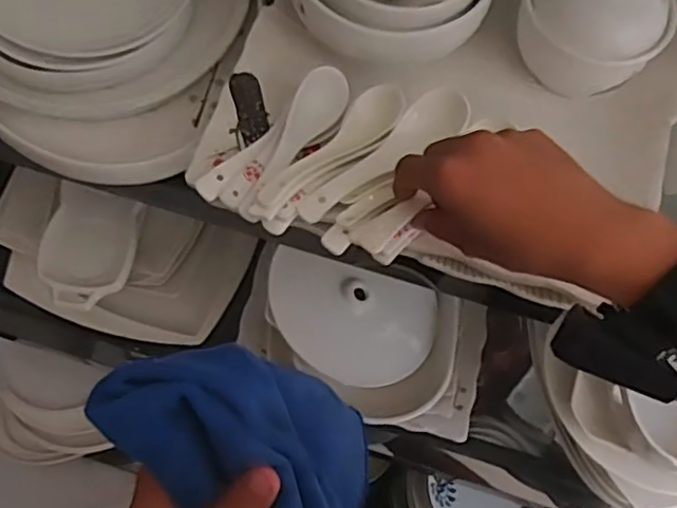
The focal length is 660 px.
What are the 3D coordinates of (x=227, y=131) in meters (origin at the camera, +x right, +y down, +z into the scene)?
(-0.081, -0.087, 0.494)

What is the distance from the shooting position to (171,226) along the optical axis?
78.6 centimetres

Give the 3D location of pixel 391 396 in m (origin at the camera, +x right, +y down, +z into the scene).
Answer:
(0.059, 0.161, 0.732)

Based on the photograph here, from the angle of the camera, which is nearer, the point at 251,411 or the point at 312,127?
the point at 251,411

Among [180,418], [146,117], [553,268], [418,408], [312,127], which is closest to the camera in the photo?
[180,418]

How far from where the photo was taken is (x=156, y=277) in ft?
2.527

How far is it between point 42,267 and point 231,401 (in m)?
0.524

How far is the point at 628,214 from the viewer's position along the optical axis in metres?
0.345

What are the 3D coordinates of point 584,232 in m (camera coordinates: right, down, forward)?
(0.121, -0.009, 0.331)

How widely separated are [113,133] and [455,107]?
26.9cm

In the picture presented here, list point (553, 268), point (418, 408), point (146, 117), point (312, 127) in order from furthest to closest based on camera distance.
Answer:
point (418, 408) → point (146, 117) → point (312, 127) → point (553, 268)

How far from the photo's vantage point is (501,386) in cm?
123.3

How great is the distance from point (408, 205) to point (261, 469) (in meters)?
0.211

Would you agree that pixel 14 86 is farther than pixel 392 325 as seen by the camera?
No

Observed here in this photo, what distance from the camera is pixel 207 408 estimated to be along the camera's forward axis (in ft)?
0.916

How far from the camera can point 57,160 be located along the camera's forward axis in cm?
52.1

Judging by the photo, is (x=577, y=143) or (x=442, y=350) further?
(x=442, y=350)

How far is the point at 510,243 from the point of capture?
1.160ft

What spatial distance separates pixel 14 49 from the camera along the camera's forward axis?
512mm

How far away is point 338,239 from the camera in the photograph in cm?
44.7

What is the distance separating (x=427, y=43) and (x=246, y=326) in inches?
16.81

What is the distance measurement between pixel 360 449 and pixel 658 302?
176 millimetres

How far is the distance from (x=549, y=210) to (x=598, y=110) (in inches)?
9.30
